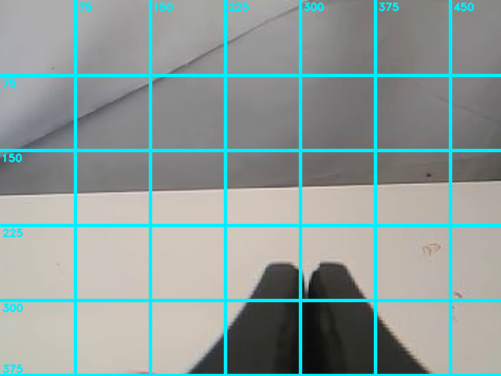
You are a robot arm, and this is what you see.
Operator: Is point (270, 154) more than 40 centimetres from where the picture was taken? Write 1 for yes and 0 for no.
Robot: 1
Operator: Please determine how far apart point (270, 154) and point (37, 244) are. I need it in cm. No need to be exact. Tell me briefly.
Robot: The distance from point (270, 154) to point (37, 244) is 38 centimetres.
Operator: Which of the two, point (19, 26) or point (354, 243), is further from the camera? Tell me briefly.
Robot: Looking at point (19, 26) and point (354, 243), the one further back is point (19, 26).
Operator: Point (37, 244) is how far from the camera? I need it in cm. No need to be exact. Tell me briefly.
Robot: The distance between the lens and point (37, 244) is 65 centimetres.
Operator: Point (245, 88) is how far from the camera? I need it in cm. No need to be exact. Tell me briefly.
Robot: Seen from the camera, point (245, 88) lies at a depth of 91 centimetres.
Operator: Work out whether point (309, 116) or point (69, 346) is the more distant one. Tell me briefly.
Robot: Given point (309, 116) and point (69, 346), the farther one from the lens is point (309, 116).
